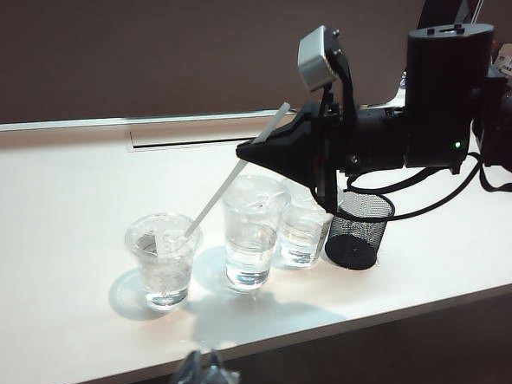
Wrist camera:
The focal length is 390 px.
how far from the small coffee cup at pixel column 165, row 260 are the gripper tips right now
It's 384 mm.
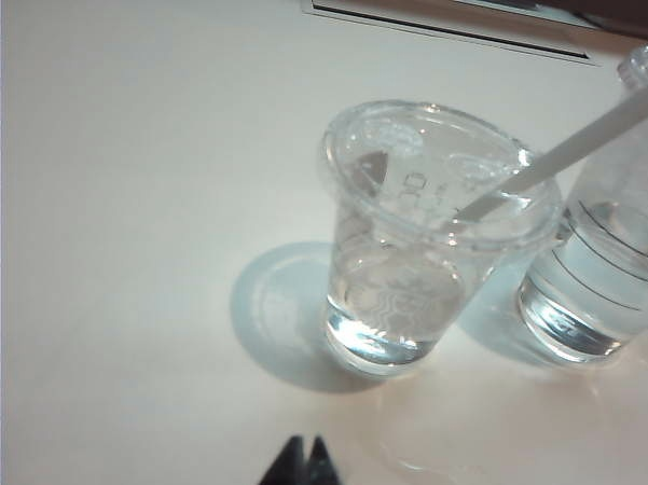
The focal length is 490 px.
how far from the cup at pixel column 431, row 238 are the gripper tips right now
It's 89 mm.
